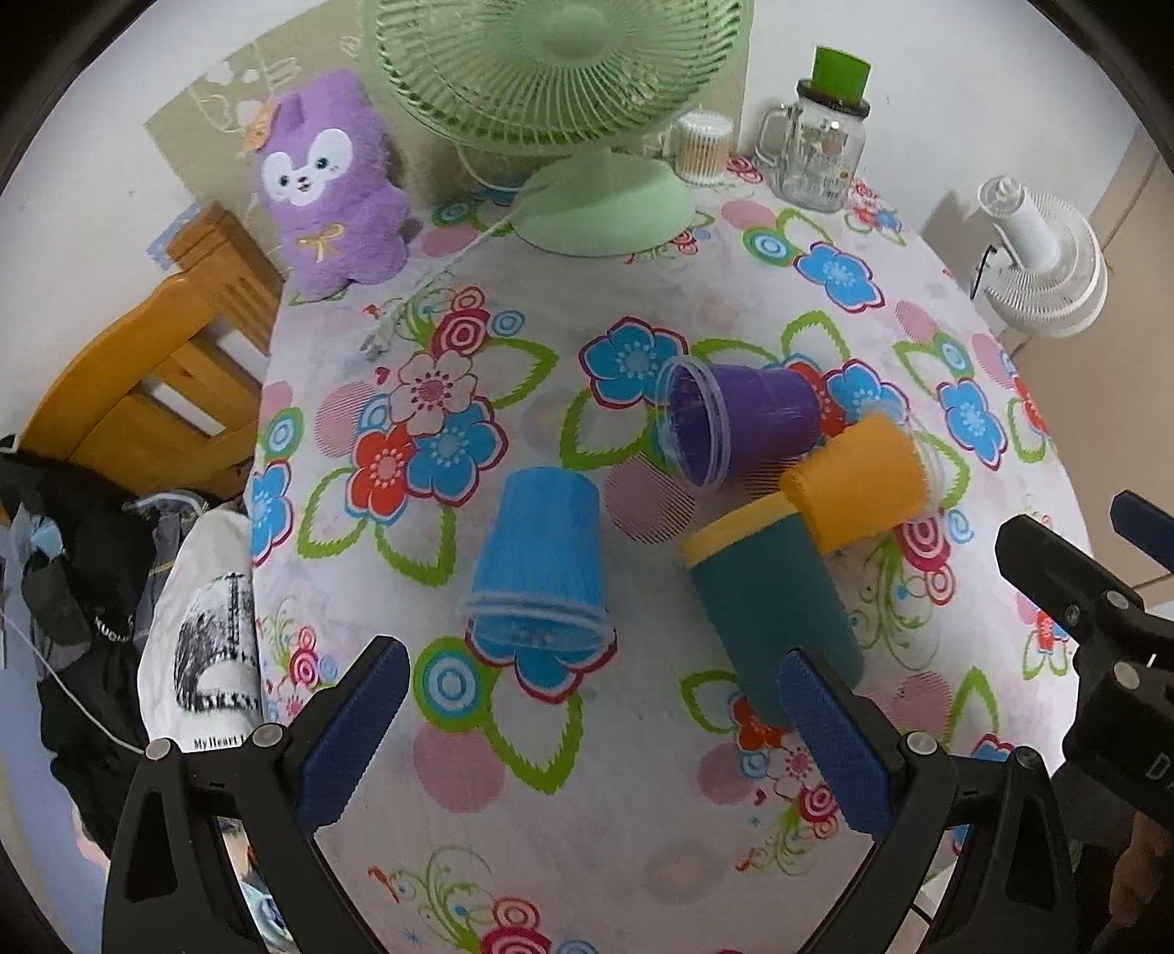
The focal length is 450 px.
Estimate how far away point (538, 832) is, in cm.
21.5
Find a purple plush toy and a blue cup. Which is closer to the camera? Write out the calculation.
Purple plush toy: pixel (331, 184), depth: about 25.5 cm
Blue cup: pixel (540, 558), depth: about 20.4 cm
Compare the depths: 20.4 < 25.5
Closer to the camera: blue cup
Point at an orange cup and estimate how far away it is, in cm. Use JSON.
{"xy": [859, 485], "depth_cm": 20.6}
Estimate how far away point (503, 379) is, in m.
0.309
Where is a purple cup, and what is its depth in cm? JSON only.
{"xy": [742, 423], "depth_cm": 21.4}
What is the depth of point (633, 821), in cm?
21.4
